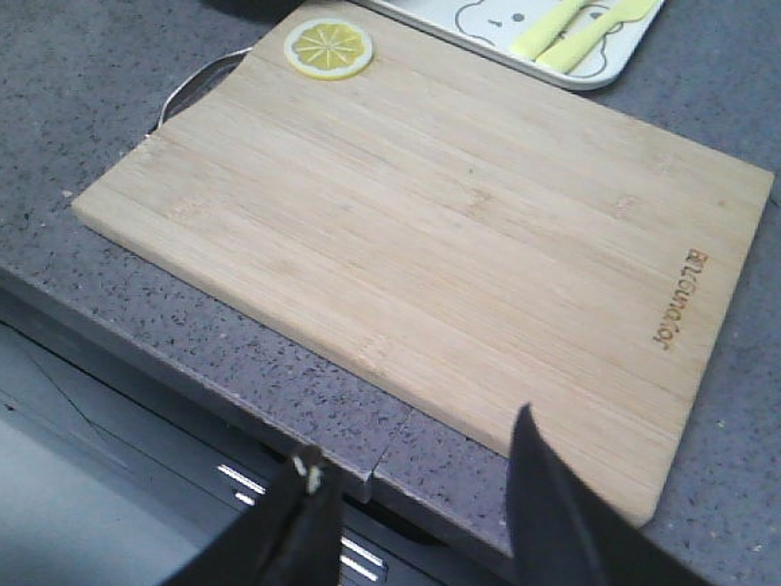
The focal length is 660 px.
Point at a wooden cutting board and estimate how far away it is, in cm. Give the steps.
Pixel: (482, 239)
Opposite edges: (209, 94), (709, 351)
Size in the image = √((709 − 209)² + (351 − 94)²) = 562 px
Real size ≈ 32.1 cm
Depth = focal length × real size / size in the image = 660 × 32.1 / 562 = 37.7 cm
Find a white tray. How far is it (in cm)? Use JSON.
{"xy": [482, 26], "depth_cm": 48.2}
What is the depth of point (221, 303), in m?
0.349
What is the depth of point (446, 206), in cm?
37.4
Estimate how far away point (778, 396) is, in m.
0.338
